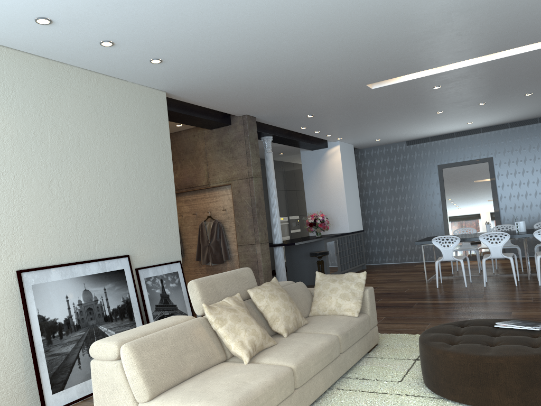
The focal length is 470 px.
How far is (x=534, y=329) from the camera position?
10.6 ft

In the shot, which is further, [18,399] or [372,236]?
[372,236]

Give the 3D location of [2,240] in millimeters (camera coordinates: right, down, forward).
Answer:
(-2119, 299, 3703)

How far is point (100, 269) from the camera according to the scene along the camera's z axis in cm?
444

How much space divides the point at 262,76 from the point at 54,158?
245cm

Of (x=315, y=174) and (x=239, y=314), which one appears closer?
(x=239, y=314)

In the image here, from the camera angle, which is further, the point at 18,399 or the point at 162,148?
the point at 162,148

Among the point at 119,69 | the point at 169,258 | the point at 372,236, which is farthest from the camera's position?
the point at 372,236

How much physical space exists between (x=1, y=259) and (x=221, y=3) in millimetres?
2618

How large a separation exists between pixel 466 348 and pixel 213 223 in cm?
497

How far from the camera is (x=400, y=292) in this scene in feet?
24.7

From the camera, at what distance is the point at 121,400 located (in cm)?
272

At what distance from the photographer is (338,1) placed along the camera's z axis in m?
3.72

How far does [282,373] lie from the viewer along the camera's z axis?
2.91 m

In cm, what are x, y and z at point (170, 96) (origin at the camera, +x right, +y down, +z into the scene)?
(-124, -132, 580)

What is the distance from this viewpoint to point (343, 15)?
400 centimetres

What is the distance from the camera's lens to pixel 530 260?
961cm

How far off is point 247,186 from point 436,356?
4464 millimetres

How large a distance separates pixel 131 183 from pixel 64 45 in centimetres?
151

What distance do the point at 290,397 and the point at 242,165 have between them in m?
4.63

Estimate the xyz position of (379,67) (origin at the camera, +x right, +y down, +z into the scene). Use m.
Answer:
(1.29, -1.59, 5.53)

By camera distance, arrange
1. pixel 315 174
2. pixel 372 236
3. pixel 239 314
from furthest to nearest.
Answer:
pixel 372 236
pixel 315 174
pixel 239 314

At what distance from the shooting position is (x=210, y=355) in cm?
313
